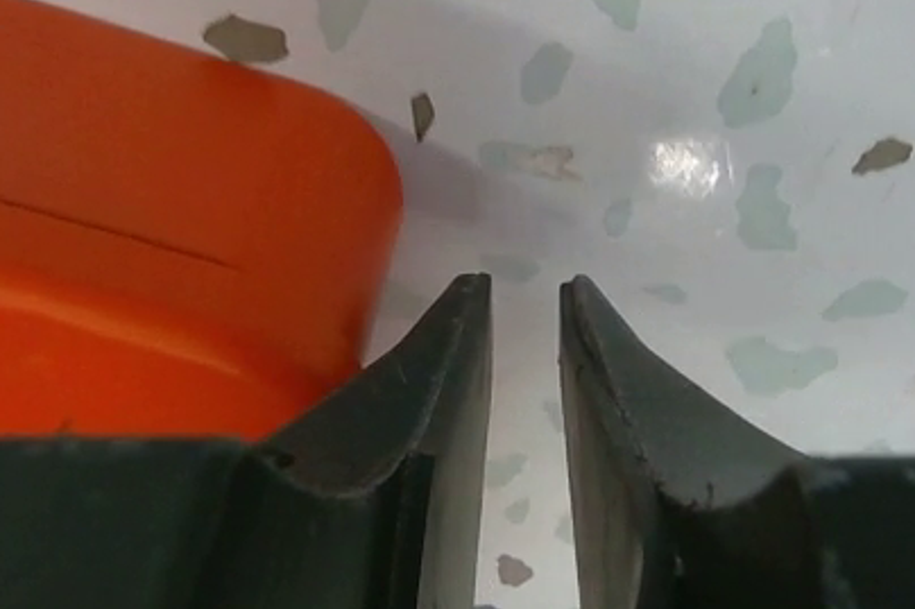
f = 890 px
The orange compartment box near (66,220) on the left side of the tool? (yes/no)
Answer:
yes
